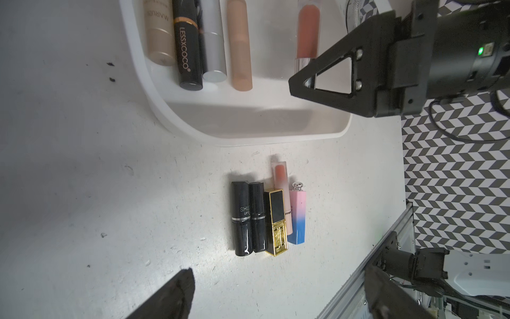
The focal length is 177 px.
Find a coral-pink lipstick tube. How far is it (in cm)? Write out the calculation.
Pixel: (307, 38)
Edges: (297, 35), (319, 36)
Size in the image = √((319 - 297)² + (36 - 35)²) = 22 px
Real size ≈ 2.1 cm
Distance from the camera = focal length × real size / size in the image = 177 × 2.1 / 22 = 16.9 cm
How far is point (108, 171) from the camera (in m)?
0.143
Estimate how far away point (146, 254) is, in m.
0.158
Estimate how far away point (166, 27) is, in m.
0.154
